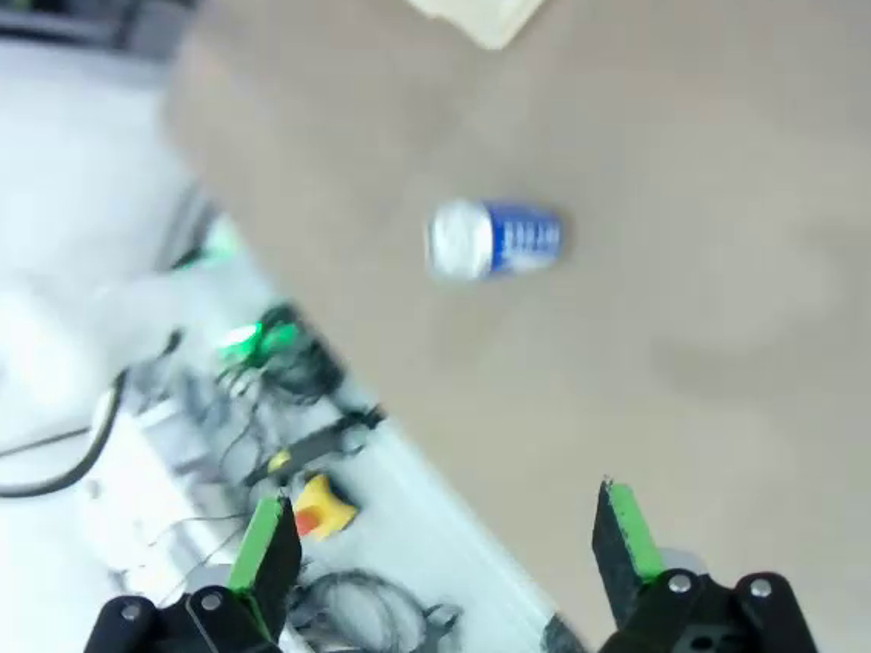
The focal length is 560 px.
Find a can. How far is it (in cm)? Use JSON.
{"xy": [480, 239], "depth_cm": 34.3}
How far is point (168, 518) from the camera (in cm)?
91.9
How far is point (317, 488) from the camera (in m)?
0.793
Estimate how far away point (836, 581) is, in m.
0.348
